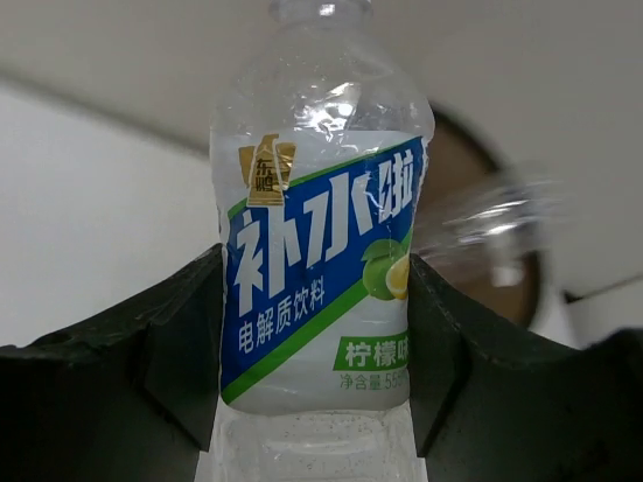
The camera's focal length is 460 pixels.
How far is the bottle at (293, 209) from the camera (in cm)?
12.3
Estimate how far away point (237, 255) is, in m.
0.12
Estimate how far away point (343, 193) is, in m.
0.11
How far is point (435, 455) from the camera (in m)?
0.09
